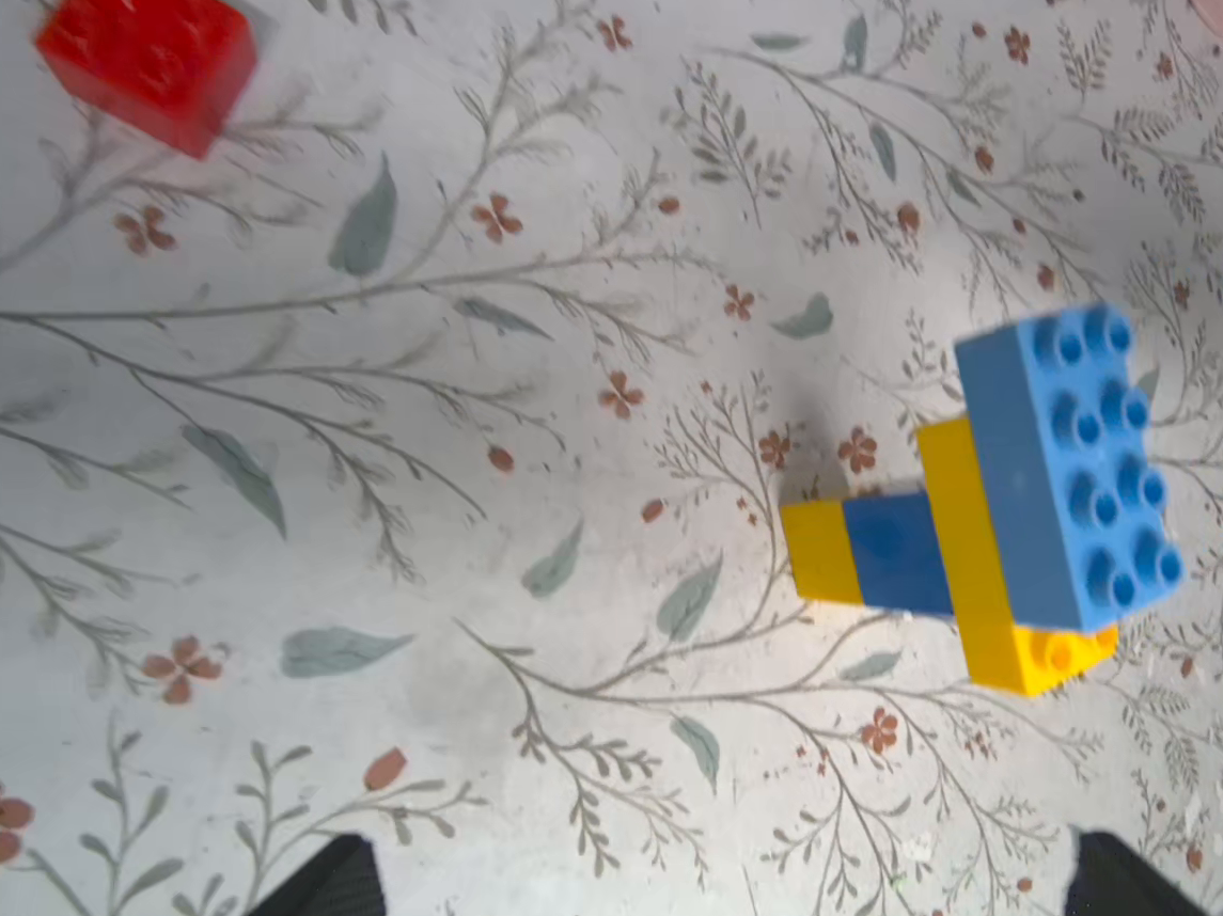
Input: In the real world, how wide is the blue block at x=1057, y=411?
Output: around 3.5 cm
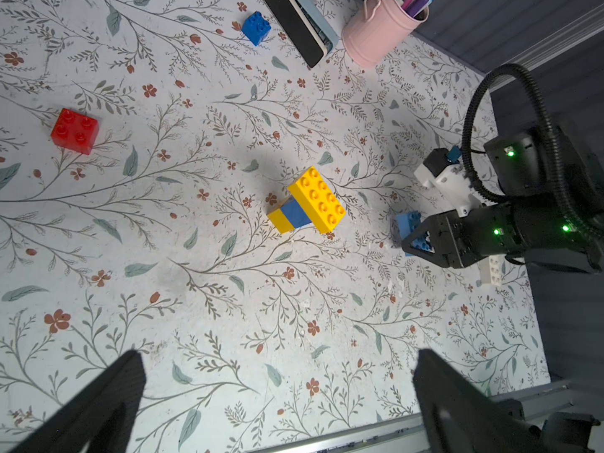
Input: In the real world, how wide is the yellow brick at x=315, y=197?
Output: around 3.7 cm
